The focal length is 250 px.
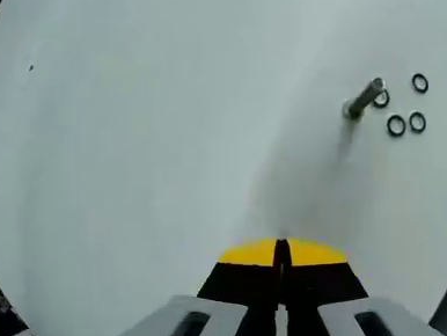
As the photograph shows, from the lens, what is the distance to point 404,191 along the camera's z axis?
15.9 cm

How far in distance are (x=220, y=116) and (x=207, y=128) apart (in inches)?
0.58

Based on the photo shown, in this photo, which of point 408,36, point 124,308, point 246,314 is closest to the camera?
point 246,314

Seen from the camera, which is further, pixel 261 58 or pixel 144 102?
pixel 144 102

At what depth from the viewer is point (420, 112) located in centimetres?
15.4

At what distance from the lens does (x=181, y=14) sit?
21.0 cm

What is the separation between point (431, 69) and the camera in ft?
0.492

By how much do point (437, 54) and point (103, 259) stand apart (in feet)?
1.283

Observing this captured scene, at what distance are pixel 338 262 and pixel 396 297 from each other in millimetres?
153

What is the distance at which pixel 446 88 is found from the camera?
0.479 ft

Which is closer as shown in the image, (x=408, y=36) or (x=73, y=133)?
(x=408, y=36)

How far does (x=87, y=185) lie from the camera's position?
0.751 feet

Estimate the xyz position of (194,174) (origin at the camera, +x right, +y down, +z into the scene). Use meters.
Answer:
(-0.023, 0.005, 0.200)

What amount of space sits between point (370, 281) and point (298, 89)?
173mm

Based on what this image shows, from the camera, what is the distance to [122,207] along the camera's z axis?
21.7cm

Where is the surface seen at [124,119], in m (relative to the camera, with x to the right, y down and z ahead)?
(-0.096, -0.043, 0.219)

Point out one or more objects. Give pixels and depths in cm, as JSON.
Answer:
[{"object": "metal stud", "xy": [363, 97], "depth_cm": 13.3}, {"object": "white table", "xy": [181, 56], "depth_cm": 20.7}]

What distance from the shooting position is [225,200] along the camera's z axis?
19.3cm
